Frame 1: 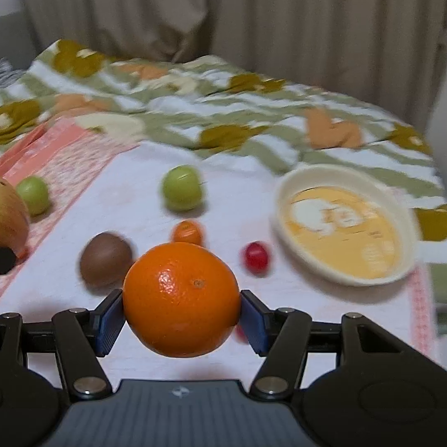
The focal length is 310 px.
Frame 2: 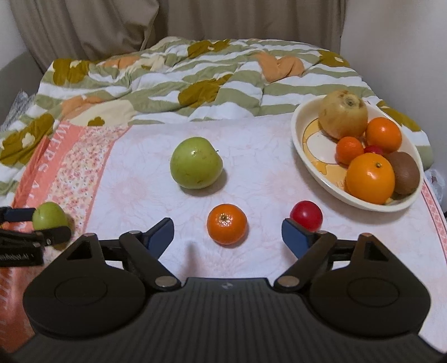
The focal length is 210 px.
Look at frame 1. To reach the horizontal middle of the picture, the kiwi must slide right.
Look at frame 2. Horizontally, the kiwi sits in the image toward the right.
